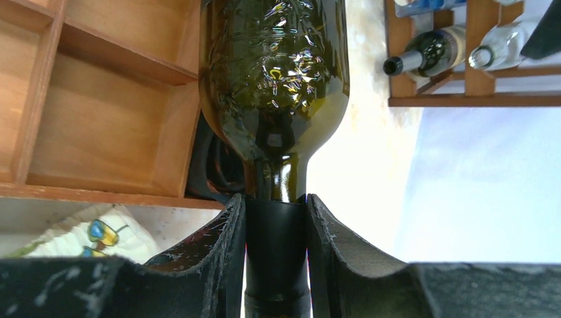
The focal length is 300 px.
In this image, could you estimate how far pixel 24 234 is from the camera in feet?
0.60

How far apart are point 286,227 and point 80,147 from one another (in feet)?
0.51

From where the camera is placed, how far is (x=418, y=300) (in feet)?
0.12

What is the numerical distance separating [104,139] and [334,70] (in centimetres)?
16.6

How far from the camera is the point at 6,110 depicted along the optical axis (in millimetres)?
170

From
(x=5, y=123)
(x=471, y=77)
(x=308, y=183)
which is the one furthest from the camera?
(x=471, y=77)

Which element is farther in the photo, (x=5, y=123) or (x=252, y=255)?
(x=5, y=123)

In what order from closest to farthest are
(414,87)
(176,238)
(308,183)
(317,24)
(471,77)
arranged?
(317,24)
(176,238)
(308,183)
(471,77)
(414,87)

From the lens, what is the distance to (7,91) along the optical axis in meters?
0.17

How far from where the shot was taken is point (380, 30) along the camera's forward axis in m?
0.47

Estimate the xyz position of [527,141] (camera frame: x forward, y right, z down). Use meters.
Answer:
(0.521, 0.437, -0.032)

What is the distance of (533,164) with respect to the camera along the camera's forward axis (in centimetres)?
50.5

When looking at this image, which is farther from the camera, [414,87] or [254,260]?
[414,87]

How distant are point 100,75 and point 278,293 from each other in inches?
7.09

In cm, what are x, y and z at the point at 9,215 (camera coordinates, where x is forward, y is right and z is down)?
(17.7, -15.8, 3.3)

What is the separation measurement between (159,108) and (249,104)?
0.14 m

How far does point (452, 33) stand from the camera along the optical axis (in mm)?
461

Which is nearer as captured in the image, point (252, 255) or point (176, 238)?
point (252, 255)

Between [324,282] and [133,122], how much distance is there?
18.5cm

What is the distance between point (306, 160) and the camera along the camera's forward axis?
136 millimetres

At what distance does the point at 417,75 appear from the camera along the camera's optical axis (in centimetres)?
48.0

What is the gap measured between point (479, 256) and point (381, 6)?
45.1 cm

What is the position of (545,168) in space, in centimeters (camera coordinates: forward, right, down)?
(49.3, 44.5, 1.6)
